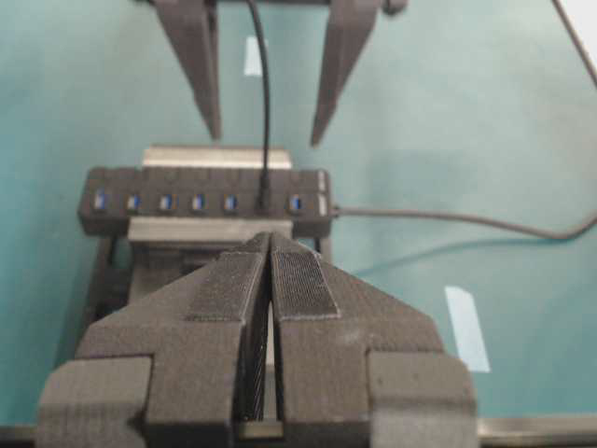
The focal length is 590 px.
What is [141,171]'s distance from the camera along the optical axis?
1.323 feet

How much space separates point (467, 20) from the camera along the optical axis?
0.62 m

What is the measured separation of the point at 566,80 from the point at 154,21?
0.41 meters

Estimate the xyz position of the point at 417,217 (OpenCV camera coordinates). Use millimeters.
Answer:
(94, -2, 433)

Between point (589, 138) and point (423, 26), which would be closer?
point (589, 138)

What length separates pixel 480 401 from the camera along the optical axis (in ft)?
1.20

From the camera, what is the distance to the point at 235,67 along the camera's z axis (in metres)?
0.55

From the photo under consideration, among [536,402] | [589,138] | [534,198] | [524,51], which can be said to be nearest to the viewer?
[536,402]

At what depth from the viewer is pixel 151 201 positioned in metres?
0.39

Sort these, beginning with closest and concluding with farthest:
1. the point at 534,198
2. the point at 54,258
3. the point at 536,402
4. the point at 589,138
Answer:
the point at 536,402, the point at 54,258, the point at 534,198, the point at 589,138

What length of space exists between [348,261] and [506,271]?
0.372 ft

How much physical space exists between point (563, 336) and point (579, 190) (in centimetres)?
14.0

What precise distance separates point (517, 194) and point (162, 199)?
277mm

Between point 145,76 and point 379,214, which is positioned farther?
point 145,76

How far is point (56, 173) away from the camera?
0.47 m

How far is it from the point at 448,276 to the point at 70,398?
14.66 inches

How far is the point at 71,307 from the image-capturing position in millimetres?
394

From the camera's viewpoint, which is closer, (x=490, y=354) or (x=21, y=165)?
(x=490, y=354)

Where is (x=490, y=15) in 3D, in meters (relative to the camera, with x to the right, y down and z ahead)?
(0.214, -0.216, 0.625)

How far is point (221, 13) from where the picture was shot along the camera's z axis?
1.987ft

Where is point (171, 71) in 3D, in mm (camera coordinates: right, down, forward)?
(-108, -137, 547)

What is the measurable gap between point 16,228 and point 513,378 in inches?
14.10

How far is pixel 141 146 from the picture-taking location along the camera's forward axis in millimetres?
487
